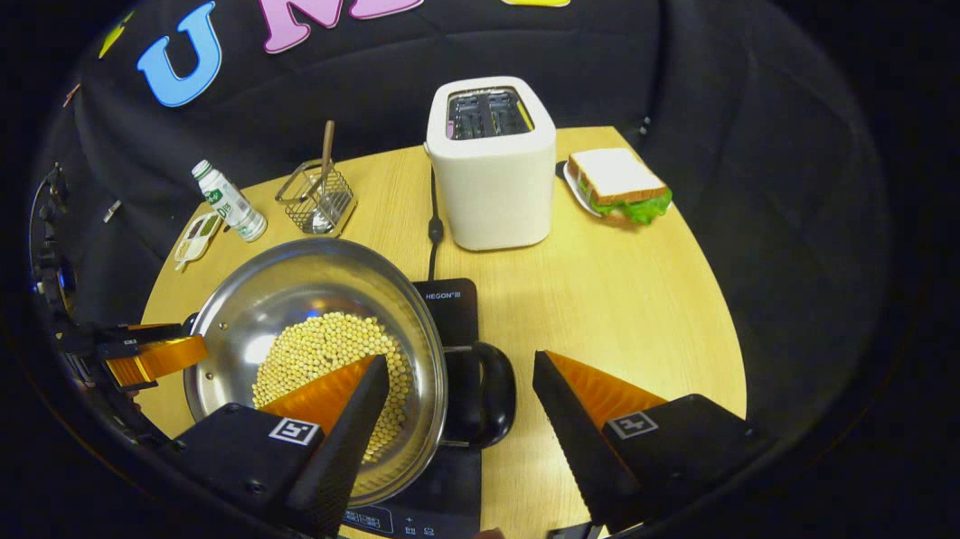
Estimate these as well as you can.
How far does the camera sit from the sandwich? Reply in plain English.

Roughly 30.2 cm from the viewpoint.

Would a ruler show the white toaster as wider than 5 cm? True or false?

true

Say the depth of the white toaster. Reply in plain English.

It's roughly 23.7 cm from the lens.

Tell me the distance from the viewpoint to the wooden table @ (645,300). Reply in plain English.

Around 26.3 cm.

